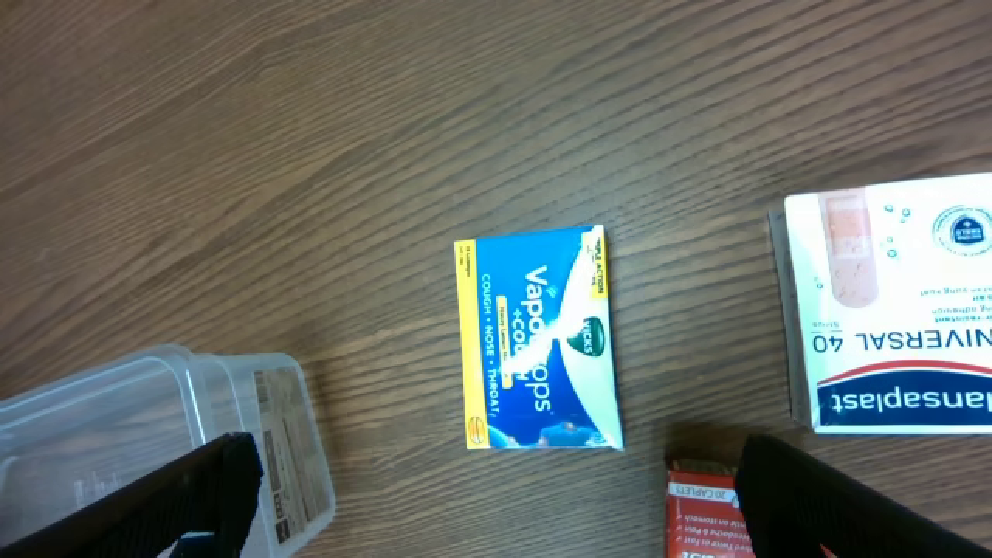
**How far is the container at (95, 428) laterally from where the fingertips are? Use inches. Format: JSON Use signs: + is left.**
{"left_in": 11.7}

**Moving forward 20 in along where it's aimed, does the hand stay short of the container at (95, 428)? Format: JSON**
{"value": false}

